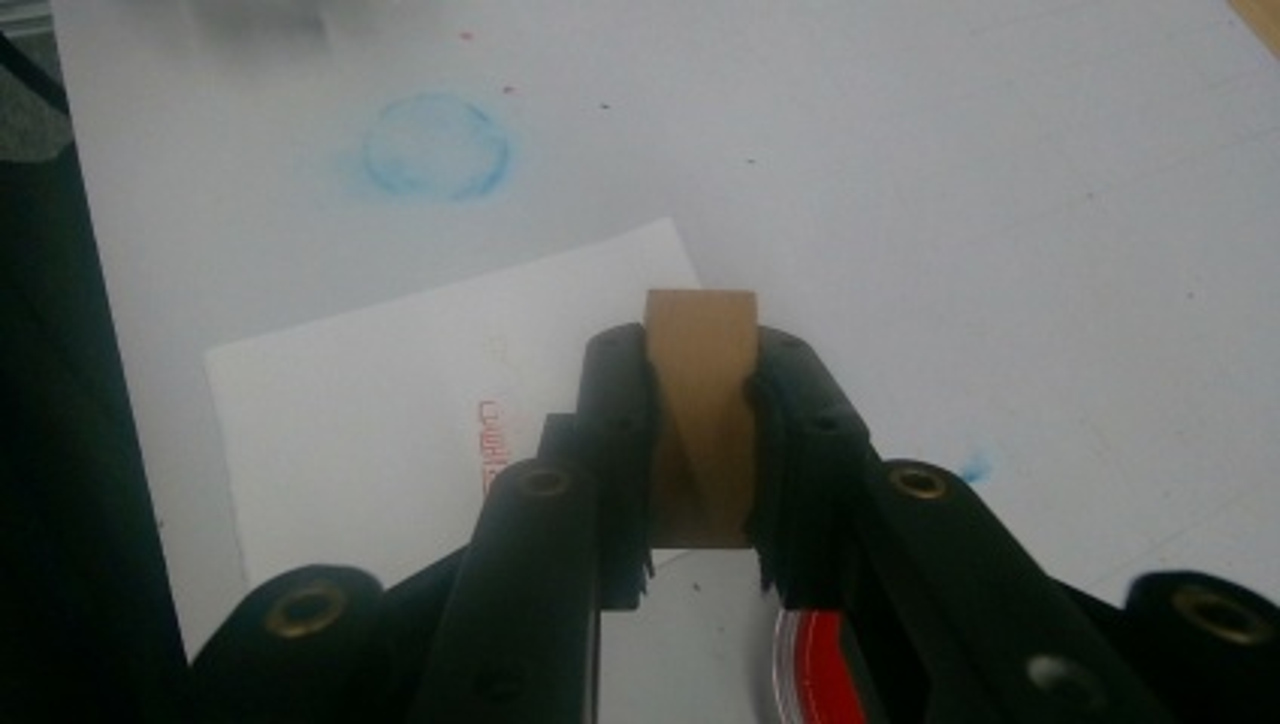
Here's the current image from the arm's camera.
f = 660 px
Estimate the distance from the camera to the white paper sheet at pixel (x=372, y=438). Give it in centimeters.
18.7cm

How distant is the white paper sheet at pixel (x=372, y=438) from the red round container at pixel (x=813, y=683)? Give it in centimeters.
13.7cm

